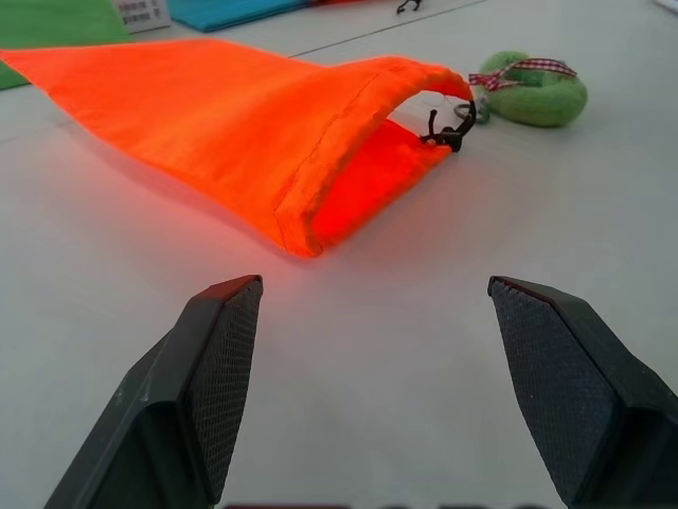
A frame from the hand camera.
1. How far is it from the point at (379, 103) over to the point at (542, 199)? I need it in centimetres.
9.5
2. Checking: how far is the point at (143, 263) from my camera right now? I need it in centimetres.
16.8
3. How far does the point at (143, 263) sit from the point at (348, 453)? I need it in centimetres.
11.1
